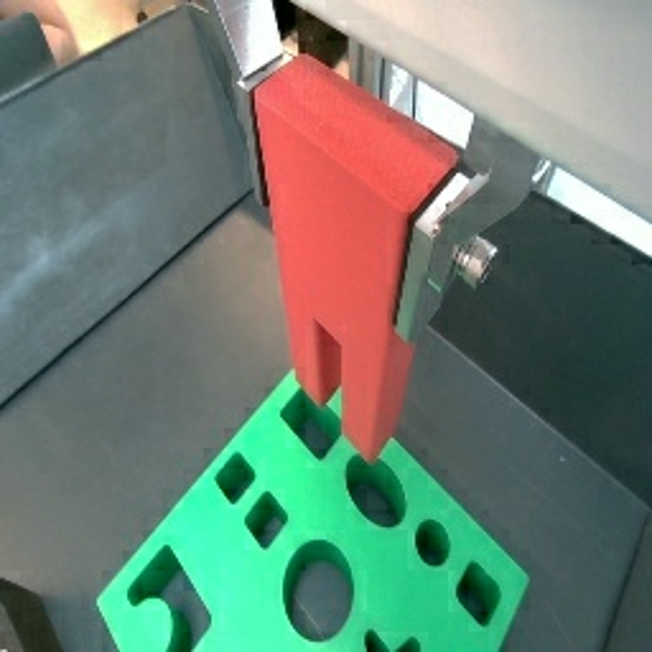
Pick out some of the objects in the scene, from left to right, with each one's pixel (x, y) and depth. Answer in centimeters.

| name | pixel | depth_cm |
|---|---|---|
| black plastic part | [123, 156] | 49.7 |
| green board with holes | [289, 538] | 30.9 |

